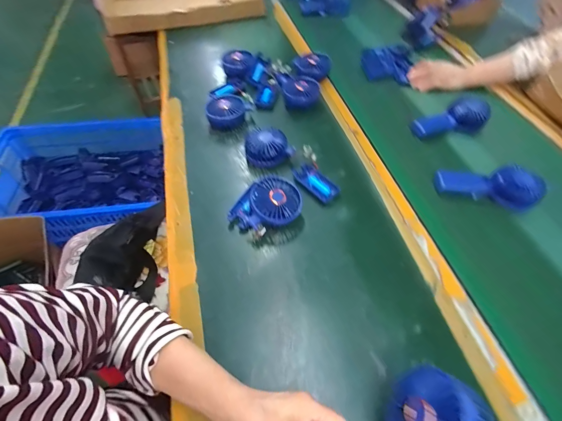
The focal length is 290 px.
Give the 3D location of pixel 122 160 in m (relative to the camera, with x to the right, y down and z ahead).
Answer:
(-0.711, -0.223, 1.314)

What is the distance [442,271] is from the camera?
47.6 centimetres

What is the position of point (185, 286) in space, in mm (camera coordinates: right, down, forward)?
(-147, 117, 451)

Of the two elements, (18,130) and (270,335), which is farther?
(18,130)

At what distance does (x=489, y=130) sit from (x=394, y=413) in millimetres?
844

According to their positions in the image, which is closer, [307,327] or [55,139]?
[307,327]

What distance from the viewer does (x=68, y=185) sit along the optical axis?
1.214m

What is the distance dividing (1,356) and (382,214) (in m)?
0.500

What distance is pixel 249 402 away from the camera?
0.285 m

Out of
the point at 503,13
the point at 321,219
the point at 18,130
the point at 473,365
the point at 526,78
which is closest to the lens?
the point at 473,365

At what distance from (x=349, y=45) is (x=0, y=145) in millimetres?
1448

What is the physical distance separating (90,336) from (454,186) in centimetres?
61.2

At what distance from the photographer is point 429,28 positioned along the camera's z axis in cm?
93.2

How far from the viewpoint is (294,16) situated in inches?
43.80

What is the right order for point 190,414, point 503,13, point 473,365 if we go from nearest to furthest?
point 190,414
point 473,365
point 503,13

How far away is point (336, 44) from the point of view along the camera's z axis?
1.133 meters

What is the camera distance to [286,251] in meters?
0.497

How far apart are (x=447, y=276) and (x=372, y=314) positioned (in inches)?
5.75

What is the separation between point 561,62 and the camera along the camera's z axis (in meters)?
0.761

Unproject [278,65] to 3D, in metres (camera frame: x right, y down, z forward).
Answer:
(-0.006, -0.382, 0.772)

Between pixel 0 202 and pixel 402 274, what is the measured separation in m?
1.421

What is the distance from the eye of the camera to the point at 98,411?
0.785 feet

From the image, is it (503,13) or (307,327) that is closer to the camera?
(307,327)
